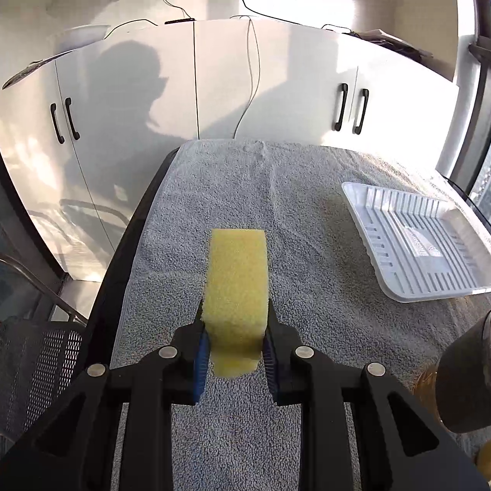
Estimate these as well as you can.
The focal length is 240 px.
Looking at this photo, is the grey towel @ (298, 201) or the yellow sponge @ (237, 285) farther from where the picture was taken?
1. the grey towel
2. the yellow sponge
1.
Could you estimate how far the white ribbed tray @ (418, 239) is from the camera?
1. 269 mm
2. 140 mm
1.
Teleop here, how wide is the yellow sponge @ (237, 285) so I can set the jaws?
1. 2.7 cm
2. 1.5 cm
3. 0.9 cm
1.
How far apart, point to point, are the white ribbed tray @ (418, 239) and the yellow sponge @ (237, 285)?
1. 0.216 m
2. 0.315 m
2.
